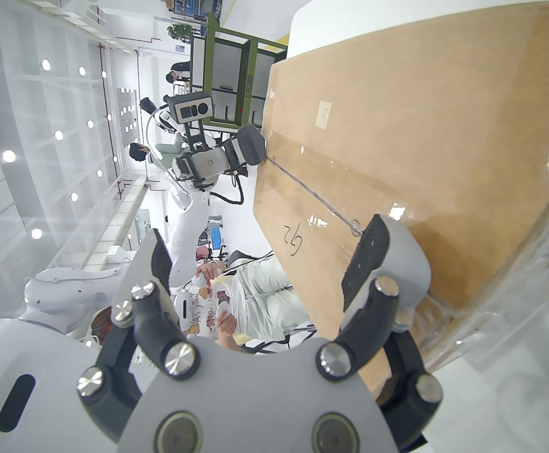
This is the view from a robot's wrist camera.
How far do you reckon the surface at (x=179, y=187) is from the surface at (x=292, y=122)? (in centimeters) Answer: 28.6 centimeters.
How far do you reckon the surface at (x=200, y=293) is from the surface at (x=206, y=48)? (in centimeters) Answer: 155.0 centimeters.
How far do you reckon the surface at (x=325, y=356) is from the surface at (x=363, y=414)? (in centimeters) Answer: 1.6 centimeters.
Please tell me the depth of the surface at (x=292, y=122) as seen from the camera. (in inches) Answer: 8.9 inches.
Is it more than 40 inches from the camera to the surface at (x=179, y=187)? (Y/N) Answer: N.
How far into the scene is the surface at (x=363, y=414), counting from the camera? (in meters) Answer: 0.047 meters.
